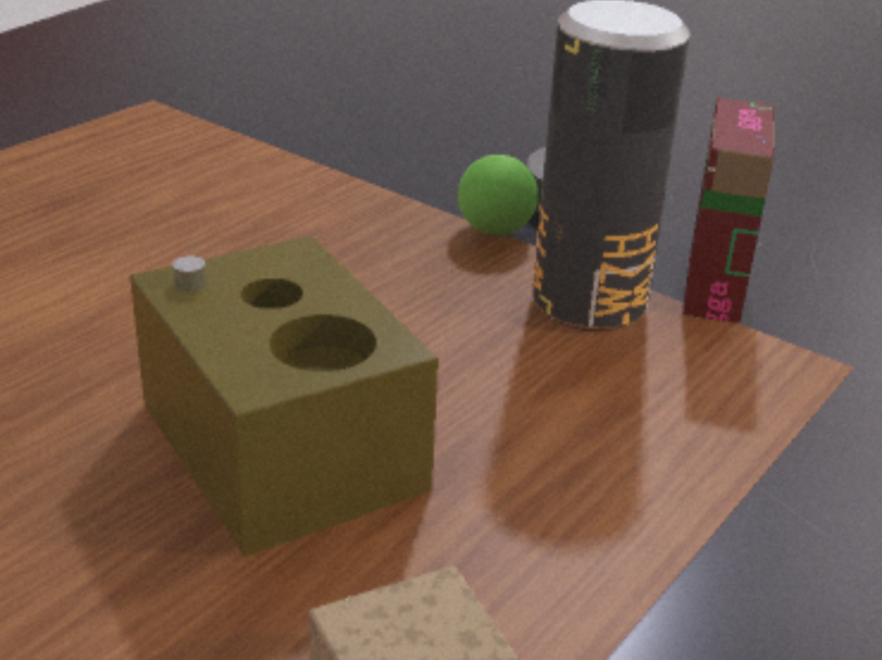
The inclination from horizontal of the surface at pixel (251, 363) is 0°.
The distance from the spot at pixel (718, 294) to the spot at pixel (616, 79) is 0.121m.
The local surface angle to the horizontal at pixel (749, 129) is 0°.
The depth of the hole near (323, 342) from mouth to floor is 0.013m.
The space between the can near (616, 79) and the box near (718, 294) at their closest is 0.016m.
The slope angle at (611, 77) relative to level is 90°.
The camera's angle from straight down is 58°.
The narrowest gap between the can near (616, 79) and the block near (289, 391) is 0.103m.
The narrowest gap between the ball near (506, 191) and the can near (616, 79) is 0.035m.
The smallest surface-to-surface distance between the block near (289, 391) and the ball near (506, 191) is 0.126m.
